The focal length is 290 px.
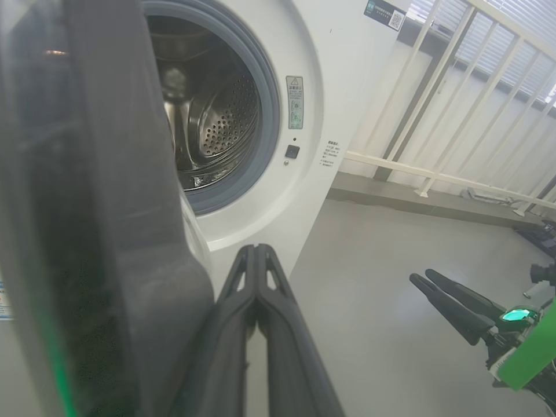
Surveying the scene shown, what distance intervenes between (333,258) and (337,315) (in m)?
0.254

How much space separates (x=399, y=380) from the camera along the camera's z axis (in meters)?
0.732

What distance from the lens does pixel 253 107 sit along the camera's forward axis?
0.442 m

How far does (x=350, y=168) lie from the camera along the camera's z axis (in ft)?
5.273

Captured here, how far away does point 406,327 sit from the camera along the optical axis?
894 millimetres

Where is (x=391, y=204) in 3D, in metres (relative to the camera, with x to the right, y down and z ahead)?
(0.604, -0.020, 1.581)

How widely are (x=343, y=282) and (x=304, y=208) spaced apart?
52.2 cm

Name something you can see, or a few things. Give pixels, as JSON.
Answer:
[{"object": "washing machine door", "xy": [84, 203]}]

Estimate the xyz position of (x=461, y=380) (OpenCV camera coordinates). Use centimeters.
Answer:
(49.5, 46.4, 79.5)

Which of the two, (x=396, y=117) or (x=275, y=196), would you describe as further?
(x=396, y=117)

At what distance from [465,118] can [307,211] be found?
53.11 inches

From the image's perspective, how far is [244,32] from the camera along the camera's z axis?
0.359 meters

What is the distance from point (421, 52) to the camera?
123.6 cm

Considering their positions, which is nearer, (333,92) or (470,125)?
(333,92)

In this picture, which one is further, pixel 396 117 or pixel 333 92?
pixel 396 117

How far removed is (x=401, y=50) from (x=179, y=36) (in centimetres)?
114.8

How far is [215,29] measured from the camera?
1.128 feet

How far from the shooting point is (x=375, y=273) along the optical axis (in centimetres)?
106.8
